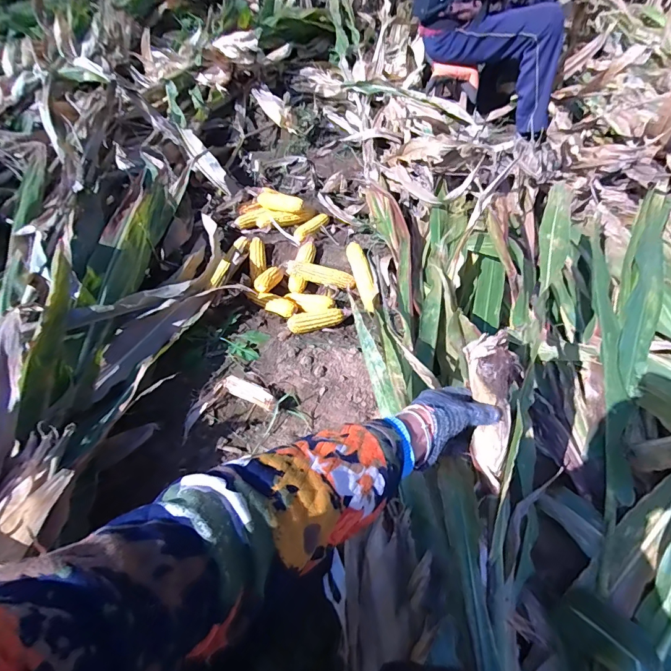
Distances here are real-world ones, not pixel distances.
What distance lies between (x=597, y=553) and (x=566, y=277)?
793mm

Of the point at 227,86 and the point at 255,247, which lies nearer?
the point at 255,247

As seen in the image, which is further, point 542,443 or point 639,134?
point 639,134

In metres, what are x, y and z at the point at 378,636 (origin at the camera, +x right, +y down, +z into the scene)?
(0.061, 0.422, 0.553)

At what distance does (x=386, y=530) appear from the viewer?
0.62m

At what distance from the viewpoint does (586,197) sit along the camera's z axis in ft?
4.58

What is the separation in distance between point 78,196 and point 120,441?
0.78 m

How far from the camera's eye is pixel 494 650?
38.9 cm

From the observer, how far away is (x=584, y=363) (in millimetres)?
920

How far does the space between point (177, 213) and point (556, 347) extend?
1211 millimetres

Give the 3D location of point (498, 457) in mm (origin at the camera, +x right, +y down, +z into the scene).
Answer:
(200, 149, 484)

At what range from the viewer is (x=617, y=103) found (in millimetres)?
1867

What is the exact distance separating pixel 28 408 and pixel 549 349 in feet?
3.78

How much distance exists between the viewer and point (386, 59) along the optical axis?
217.8 centimetres

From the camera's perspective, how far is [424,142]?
1395mm

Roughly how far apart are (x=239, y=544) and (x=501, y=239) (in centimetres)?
88.7

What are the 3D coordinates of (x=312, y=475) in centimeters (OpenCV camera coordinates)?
(-1.8, 11.1, 31.3)

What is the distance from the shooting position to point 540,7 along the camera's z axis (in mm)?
1503

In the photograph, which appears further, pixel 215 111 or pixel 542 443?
pixel 215 111

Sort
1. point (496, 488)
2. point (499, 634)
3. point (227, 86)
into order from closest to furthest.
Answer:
1. point (499, 634)
2. point (496, 488)
3. point (227, 86)

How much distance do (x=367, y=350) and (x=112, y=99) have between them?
1.55 metres

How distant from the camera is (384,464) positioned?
371 mm

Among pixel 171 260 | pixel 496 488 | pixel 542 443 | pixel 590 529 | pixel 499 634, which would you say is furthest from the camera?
pixel 171 260
